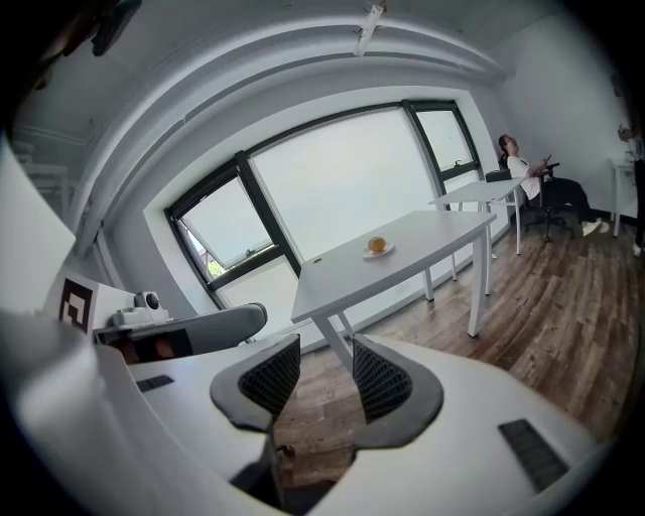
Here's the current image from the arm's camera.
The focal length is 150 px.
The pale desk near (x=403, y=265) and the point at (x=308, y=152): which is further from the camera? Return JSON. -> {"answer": "point at (x=308, y=152)"}
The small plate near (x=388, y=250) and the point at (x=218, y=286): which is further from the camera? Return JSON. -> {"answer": "point at (x=218, y=286)"}
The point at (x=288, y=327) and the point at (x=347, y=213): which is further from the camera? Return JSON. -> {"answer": "point at (x=288, y=327)"}
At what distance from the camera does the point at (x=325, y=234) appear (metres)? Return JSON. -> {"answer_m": 1.31}
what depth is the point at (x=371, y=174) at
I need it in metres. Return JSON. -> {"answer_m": 1.22}
